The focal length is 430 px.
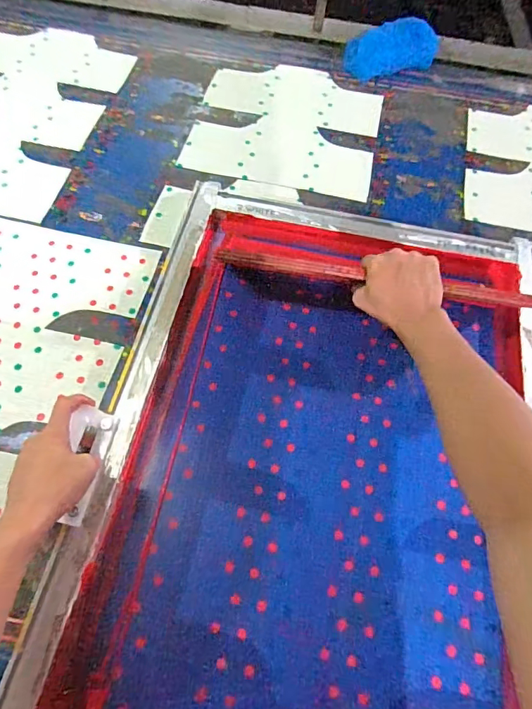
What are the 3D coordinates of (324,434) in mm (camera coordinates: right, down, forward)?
(72, 99, 538)

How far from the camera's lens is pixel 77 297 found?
0.615m

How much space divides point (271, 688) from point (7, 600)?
261mm

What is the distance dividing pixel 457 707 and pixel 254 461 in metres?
0.310

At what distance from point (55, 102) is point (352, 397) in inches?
30.54

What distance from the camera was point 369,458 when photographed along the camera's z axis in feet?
1.732

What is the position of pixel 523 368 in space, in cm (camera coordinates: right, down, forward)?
(33.6, 1.9, 56.4)

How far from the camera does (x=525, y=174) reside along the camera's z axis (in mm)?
761

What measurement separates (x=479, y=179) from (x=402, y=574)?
64.6 centimetres

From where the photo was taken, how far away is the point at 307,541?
0.487 meters

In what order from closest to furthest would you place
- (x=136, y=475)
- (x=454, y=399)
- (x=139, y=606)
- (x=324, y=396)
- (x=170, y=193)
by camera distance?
(x=454, y=399)
(x=139, y=606)
(x=136, y=475)
(x=324, y=396)
(x=170, y=193)

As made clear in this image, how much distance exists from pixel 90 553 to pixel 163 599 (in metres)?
0.091

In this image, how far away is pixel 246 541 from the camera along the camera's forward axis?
1.583ft

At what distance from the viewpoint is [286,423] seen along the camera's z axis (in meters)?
0.544

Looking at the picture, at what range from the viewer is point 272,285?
63.5 centimetres

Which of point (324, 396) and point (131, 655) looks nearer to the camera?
point (131, 655)

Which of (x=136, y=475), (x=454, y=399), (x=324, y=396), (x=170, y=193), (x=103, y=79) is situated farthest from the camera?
(x=103, y=79)

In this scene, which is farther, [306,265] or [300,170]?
[300,170]

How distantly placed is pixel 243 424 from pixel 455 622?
1.018 feet

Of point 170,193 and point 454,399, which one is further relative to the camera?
point 170,193

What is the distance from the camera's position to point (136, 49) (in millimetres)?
900

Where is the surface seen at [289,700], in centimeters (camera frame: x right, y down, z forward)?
(2.3, 33.6, 41.9)

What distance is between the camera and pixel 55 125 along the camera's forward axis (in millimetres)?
787
